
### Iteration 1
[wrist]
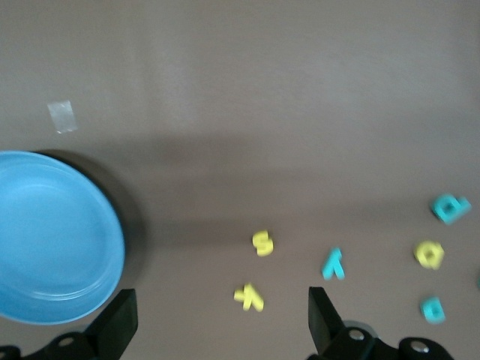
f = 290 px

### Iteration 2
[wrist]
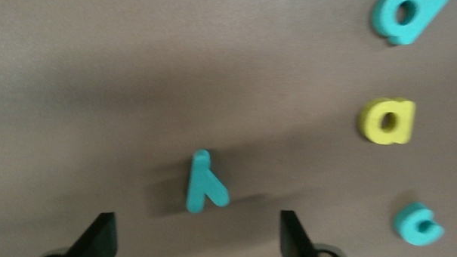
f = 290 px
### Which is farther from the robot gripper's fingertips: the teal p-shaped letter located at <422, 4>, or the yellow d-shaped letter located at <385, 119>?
the teal p-shaped letter

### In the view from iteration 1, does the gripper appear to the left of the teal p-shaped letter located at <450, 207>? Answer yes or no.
yes

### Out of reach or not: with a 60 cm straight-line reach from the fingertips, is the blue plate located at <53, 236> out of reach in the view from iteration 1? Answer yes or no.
no

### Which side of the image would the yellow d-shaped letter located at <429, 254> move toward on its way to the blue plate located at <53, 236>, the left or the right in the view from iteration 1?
left

